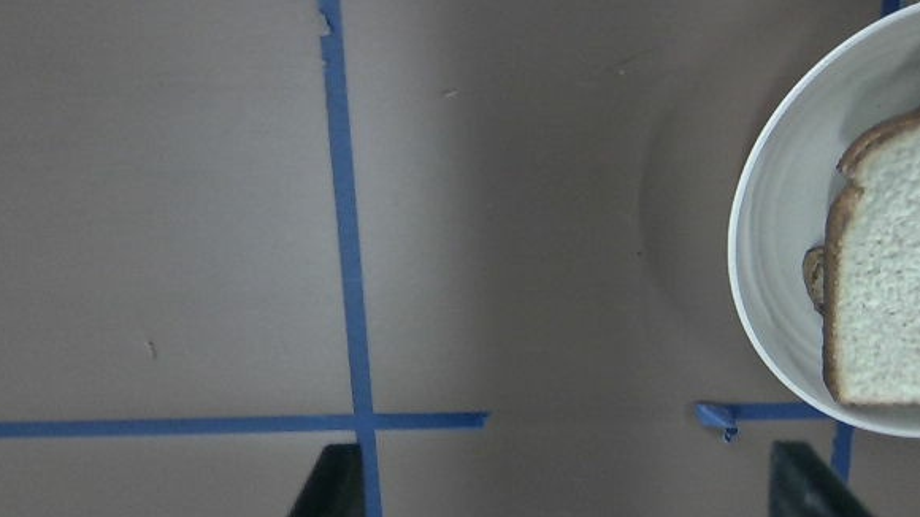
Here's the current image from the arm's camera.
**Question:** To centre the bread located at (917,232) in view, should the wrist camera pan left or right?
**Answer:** Right.

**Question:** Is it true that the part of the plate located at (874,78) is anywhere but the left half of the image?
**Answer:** Yes.

